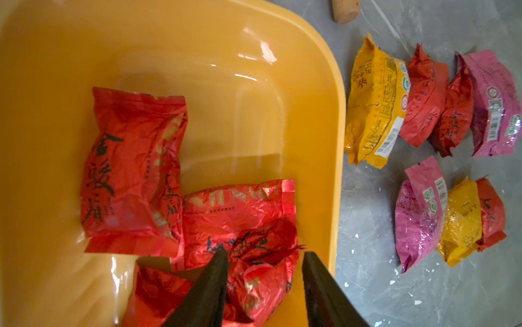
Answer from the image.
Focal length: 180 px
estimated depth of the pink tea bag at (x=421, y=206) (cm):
19.9
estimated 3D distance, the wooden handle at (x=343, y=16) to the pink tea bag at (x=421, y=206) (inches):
7.9
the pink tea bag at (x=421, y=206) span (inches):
4.8
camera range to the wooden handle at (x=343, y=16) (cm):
17.2
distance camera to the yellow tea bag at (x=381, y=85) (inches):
6.4
